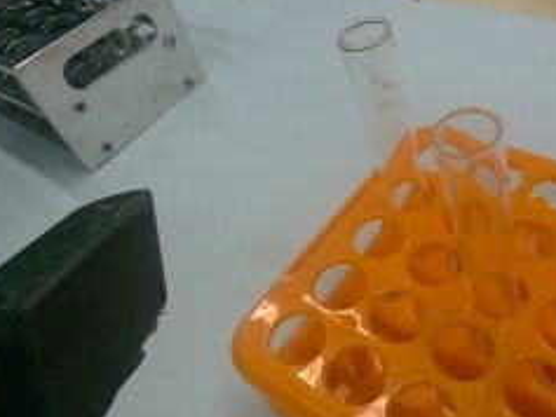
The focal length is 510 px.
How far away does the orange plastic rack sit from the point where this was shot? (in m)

0.137 meters

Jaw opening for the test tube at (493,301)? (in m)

0.014 meters

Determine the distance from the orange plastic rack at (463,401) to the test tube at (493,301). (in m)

0.031 meters

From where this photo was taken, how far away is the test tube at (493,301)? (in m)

0.150 meters

